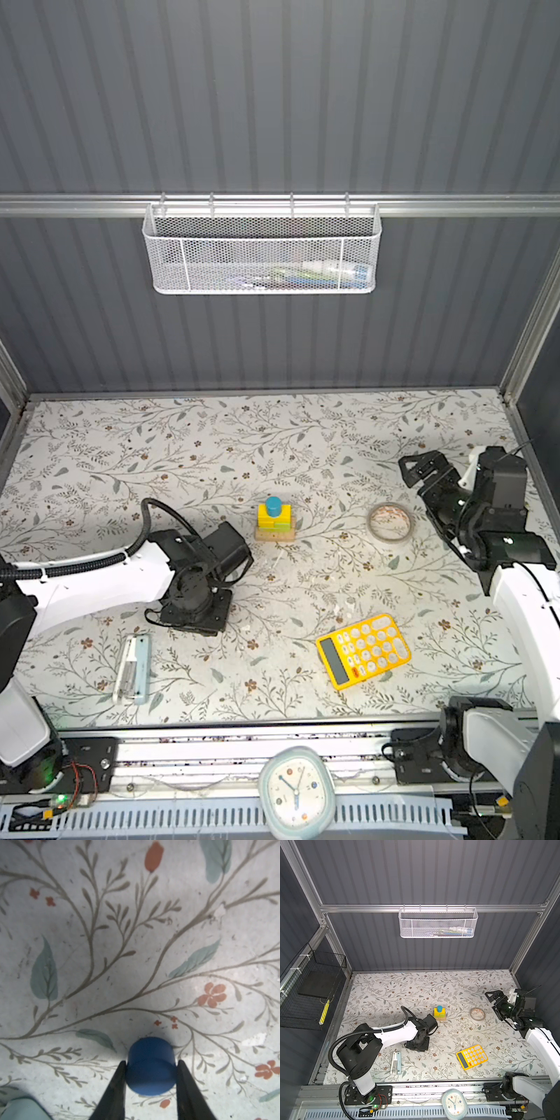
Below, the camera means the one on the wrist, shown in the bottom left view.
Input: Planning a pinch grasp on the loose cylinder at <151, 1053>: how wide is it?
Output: 27mm
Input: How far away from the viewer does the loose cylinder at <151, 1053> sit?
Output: 88mm
